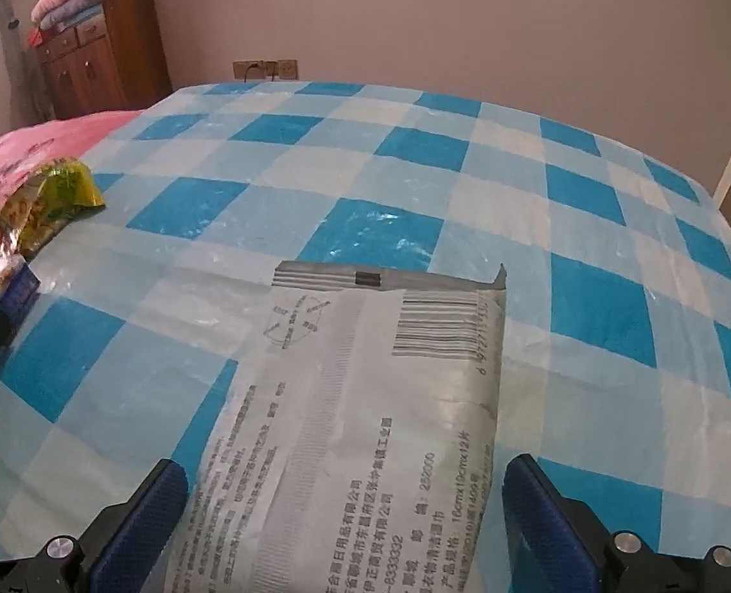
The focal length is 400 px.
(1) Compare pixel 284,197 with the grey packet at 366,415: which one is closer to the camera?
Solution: grey packet at 366,415
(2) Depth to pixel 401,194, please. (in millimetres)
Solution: 212
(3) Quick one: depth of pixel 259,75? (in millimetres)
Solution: 1496
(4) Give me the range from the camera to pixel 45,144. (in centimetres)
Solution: 66.9
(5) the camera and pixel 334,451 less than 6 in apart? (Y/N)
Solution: Y.
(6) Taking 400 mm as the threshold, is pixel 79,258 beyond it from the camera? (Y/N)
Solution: N.
